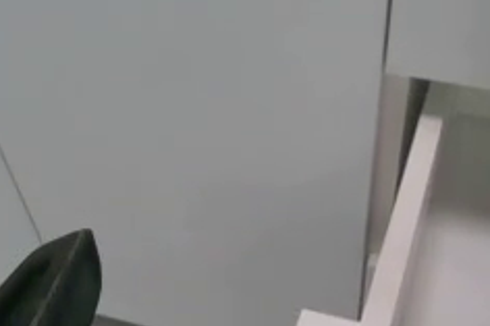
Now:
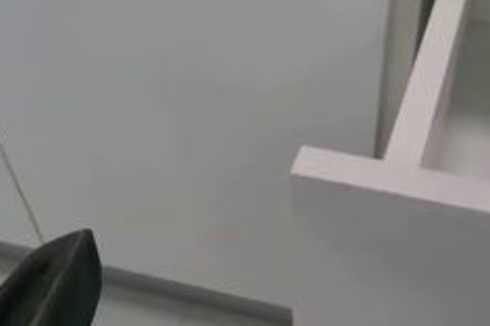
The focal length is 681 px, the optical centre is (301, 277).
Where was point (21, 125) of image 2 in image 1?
[52, 207]
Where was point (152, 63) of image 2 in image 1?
[171, 166]
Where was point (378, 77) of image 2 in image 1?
[367, 187]
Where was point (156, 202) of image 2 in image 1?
[171, 273]
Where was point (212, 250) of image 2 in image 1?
[221, 313]
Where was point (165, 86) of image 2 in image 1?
[182, 184]
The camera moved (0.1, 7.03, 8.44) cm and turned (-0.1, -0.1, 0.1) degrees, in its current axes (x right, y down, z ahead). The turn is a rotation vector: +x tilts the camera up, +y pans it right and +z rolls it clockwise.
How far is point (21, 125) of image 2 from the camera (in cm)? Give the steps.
In image 1: (52, 207)
Lens distortion: small
Corrected for the turn = (52, 207) rotated by (0.1, 0.1, -0.1) degrees = (53, 206)
Shift in y = 206 - 125 = 81 px
Pixels from centre = 206 - 277 = -71 px
Depth = (focal length * move down - pixels from centre * move ahead) / shift = (681 * 7.03 - (-71) * 8.44) / 81 = (4787.43 - (-599.24)) / 81 = 5386.67 / 81 = 66.5 cm
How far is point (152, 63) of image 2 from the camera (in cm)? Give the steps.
In image 1: (171, 166)
Lens distortion: small
Corrected for the turn = (171, 166) rotated by (0.1, 0.1, -0.1) degrees = (172, 165)
Shift in y = 165 - 63 = 102 px
Pixels from centre = 165 - 277 = -112 px
Depth = (focal length * move down - pixels from centre * move ahead) / shift = (681 * 7.03 - (-112) * 8.44) / 102 = (4787.43 - (-945.28)) / 102 = 5732.71 / 102 = 56.2 cm
